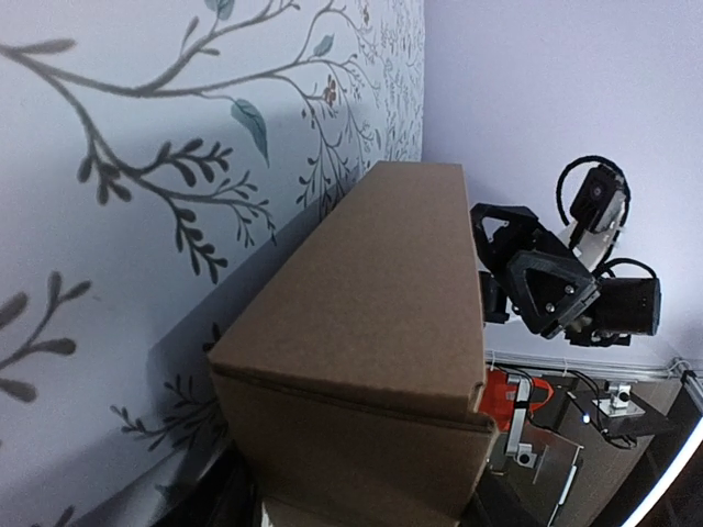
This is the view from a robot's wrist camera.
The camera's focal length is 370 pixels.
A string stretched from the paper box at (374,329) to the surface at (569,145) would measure 28.3 inches.
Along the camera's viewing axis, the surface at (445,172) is 6.9 inches out.
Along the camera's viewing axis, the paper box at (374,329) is 2.7 inches out.
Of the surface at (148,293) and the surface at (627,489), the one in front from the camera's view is the surface at (148,293).
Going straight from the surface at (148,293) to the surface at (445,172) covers 5.8 inches.
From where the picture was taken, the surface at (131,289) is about 2.5 inches away.
